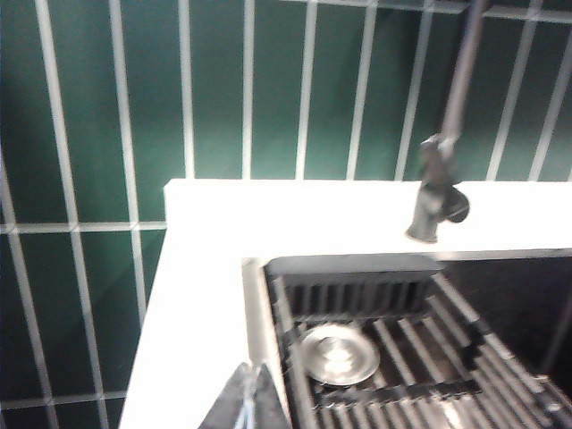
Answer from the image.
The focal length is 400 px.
Distance of the round metal drain cover located at (337,354) from the lens?
1. 41.6 cm
2. 23.6 cm
3. 13.4 cm
4. 73.3 cm
-> 1. 41.6 cm
What depth would a depth sensor at the camera report for pixel (21,87)?
1. 28.6 cm
2. 48.2 cm
3. 17.0 cm
4. 10.1 cm
-> 2. 48.2 cm
Taking 20 cm as the threshold, is pixel (58,252) beyond it from the camera?
1. Yes
2. No
-> 1. Yes
What's the spatial distance between pixel (21,87) and the round metal drain cover located at (337,354)?
1. 47.5 cm
2. 23.2 cm
3. 11.4 cm
-> 1. 47.5 cm
Could you estimate how far pixel (532,290) is from the camera?
1. 193.3 cm
2. 103.3 cm
3. 55.2 cm
-> 3. 55.2 cm
